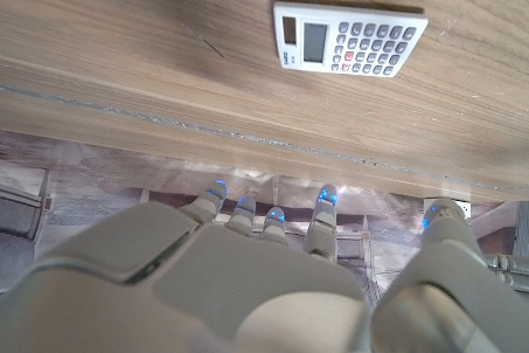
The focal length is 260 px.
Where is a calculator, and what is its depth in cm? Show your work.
Pixel: (340, 40)
Endpoints: (276, 34), (413, 46)
Apparent span = sqrt((413 - 276)^2 + (46 - 34)^2) = 138 px
Actual span: about 8.4 cm
Distance = focal length * actual span / apparent span = 260 * 8.4 / 138 = 15.8 cm
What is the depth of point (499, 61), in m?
0.177
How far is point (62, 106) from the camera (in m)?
0.330
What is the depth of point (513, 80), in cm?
19.7
